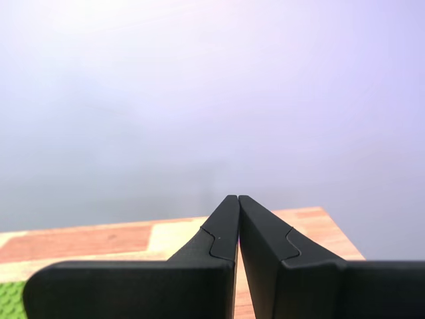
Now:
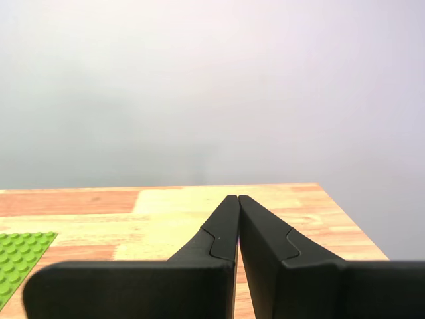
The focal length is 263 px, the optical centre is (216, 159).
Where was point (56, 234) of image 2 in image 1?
hidden
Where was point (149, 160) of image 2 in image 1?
[158, 181]
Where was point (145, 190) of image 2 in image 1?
[157, 224]
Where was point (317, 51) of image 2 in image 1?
[315, 67]
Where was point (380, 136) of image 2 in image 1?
[384, 144]
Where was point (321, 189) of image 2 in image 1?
[325, 214]
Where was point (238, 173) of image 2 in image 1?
[245, 188]
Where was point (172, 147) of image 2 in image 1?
[180, 167]
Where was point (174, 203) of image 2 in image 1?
[185, 237]
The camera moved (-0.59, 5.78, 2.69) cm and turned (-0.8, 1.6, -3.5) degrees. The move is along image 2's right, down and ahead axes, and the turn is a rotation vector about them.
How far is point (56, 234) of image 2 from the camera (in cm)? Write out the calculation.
Match in image 1: hidden, so can't triangulate
Estimated depth: about 38.3 cm
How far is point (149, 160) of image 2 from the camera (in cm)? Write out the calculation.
Match in image 1: (158, 181)
Lens distortion: small
Without the rotation = (158, 181) rotated by (0.8, -1.6, 3.5) degrees = (149, 174)
Parallax in y = 174 - 160 = 14 px
Pixels from centre = 174 - 159 = 15 px
Depth = (focal length * move down - pixels from centre * move ahead) / parallax = (263 * 5.78 - 15 * 2.69) / 14 = (1520.14 - 40.35) / 14 = 1479.79 / 14 = 105.7 cm
